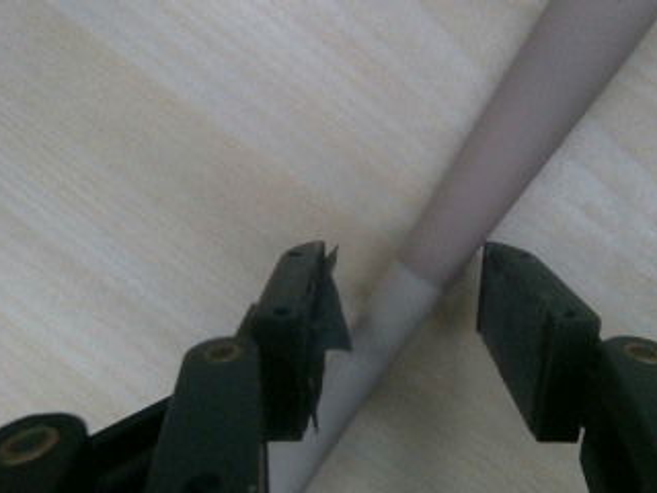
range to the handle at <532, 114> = 95 mm
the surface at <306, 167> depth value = 124 mm
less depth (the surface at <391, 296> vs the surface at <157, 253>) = the surface at <391, 296>
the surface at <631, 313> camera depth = 114 mm
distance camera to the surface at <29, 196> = 136 mm
